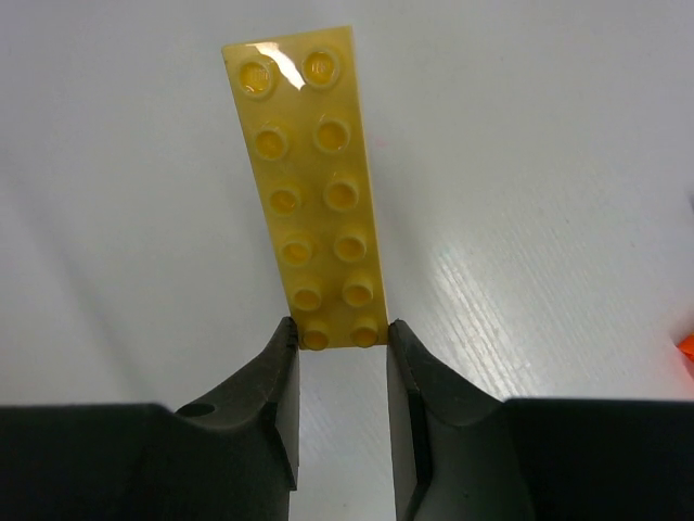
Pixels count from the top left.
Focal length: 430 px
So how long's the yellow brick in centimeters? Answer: 9.0 cm.
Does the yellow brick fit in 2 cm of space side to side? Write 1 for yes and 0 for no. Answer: 0
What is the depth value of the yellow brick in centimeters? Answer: 10.3 cm.
